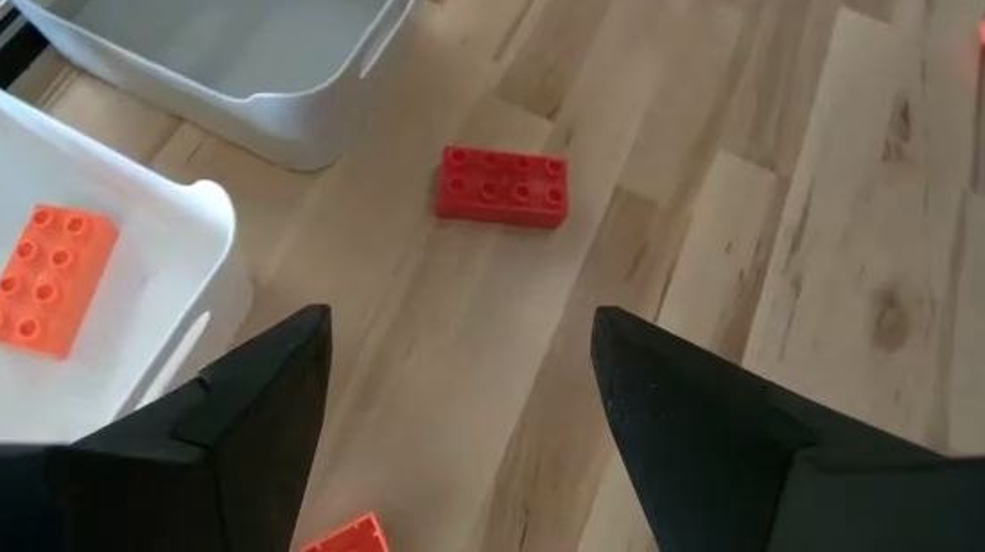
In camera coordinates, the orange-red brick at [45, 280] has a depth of 245 mm.
